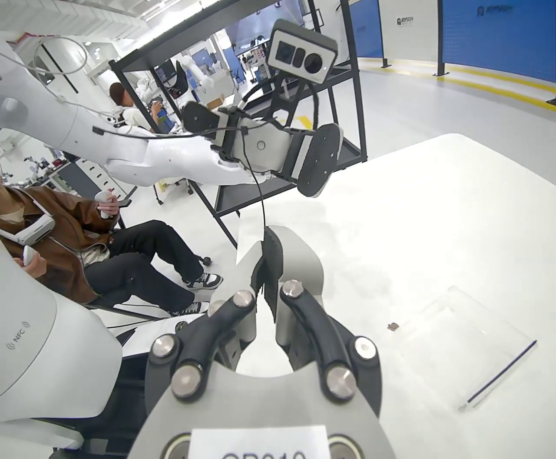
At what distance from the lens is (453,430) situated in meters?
0.18

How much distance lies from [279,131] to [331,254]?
0.24 m

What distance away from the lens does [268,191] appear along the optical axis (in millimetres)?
903

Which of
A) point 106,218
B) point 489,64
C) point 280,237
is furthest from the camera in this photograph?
point 489,64

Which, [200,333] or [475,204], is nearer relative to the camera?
[200,333]

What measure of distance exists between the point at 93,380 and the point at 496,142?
1.54 metres

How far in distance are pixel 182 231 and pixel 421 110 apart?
1.68 meters

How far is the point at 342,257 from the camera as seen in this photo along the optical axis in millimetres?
371

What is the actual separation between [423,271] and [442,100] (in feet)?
4.96

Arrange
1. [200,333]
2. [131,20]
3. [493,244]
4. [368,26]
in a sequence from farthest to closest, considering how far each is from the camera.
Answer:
[131,20], [368,26], [493,244], [200,333]

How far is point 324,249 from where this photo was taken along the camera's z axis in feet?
1.29

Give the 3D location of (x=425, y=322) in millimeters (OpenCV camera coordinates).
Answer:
(185, 134, 263)

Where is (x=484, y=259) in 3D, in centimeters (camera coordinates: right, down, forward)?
(28.0, 5.8, 28.0)

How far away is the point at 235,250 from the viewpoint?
1.08 metres

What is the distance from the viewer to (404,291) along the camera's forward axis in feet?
0.98

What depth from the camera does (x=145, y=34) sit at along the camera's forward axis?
3.18 meters

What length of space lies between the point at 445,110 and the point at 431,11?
78.4 centimetres

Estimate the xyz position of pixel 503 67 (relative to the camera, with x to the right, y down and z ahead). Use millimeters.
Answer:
(1290, -860, 1105)

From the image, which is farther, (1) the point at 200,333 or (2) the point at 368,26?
(2) the point at 368,26

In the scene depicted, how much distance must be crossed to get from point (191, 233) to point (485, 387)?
1.33m

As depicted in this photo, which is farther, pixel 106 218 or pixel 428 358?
pixel 106 218

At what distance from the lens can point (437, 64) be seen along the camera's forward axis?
146.9 cm

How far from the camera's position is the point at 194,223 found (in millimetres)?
1374
